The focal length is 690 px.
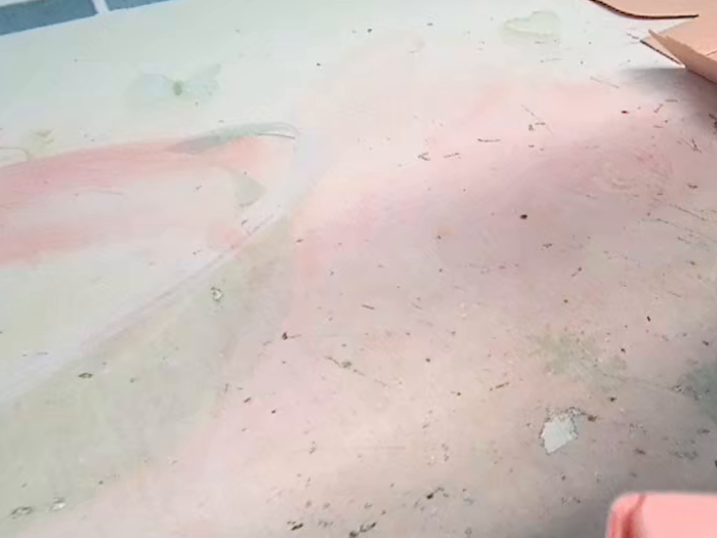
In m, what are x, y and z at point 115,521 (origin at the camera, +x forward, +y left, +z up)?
(0.213, 0.063, -0.066)

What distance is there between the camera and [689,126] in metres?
0.31

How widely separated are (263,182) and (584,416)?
0.18 metres

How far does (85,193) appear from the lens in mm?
349

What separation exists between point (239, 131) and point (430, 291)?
5.96 inches

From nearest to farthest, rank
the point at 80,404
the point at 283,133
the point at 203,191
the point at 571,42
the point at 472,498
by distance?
the point at 472,498 → the point at 80,404 → the point at 203,191 → the point at 283,133 → the point at 571,42

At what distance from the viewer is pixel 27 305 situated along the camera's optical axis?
297mm

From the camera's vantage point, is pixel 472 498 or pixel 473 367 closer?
pixel 472 498

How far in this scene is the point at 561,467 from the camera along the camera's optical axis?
18.8cm

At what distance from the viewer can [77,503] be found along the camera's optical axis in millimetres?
221

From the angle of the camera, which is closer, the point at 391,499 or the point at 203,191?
the point at 391,499

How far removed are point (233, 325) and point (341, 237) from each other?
0.180 feet

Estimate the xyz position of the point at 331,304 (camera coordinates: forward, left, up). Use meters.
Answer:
(0.263, 0.007, -0.014)

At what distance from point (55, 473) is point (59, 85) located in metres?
0.26

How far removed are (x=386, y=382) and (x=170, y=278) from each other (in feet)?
0.34

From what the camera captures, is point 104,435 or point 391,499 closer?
point 391,499

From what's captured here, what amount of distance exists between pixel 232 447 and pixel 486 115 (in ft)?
0.65

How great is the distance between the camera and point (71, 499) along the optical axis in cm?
22.2

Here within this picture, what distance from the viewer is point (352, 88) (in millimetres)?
389

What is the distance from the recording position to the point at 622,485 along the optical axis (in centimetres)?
17.9

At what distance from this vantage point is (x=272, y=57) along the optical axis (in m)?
0.43

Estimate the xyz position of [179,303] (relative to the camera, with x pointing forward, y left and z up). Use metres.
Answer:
(0.280, 0.059, -0.014)

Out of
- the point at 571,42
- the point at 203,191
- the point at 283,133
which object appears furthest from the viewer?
the point at 571,42
